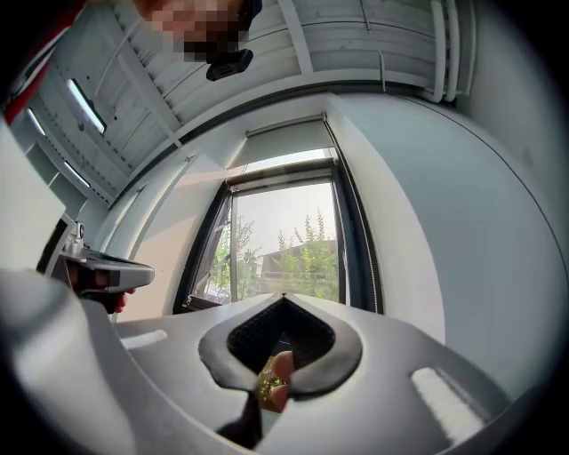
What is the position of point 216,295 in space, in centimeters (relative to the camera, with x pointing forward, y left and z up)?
(69.4, 39.4, -40.0)

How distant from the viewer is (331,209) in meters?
0.750

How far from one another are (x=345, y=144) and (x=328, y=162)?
13.7cm

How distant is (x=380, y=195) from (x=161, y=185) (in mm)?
1788

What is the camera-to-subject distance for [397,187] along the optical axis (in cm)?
20.6

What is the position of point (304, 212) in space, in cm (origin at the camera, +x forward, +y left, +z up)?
(78.9, -12.3, 8.6)

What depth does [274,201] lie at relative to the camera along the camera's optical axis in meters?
0.850

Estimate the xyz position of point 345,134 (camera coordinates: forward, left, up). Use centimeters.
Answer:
(51.9, -28.5, 42.9)

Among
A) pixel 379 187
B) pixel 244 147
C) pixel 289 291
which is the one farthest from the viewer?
pixel 244 147

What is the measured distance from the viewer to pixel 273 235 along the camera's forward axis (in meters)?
0.818

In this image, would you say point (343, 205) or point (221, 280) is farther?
point (221, 280)

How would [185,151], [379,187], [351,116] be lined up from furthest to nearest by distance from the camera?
1. [185,151]
2. [351,116]
3. [379,187]

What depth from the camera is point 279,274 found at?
76.4cm

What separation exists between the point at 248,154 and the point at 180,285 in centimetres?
95.8

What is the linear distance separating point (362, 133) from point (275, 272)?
766 millimetres

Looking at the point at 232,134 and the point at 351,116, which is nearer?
the point at 351,116

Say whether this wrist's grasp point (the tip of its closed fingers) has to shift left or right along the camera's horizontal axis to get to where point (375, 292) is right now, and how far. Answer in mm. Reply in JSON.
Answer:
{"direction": "right", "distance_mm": 254}

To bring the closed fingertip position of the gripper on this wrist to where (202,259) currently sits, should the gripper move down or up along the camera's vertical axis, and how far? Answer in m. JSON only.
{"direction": "down", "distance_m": 0.106}

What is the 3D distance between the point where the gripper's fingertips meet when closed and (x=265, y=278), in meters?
0.729

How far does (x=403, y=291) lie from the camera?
0.635ft

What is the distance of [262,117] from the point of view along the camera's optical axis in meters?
1.033

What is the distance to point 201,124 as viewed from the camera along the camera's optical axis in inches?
50.47

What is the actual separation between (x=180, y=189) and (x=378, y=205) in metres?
0.782

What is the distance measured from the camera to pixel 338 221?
0.702 m

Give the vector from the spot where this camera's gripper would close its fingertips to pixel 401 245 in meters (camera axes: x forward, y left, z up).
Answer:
(0.105, -0.235, 0.017)

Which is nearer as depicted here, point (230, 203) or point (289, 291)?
point (289, 291)

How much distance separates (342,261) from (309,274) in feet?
0.625
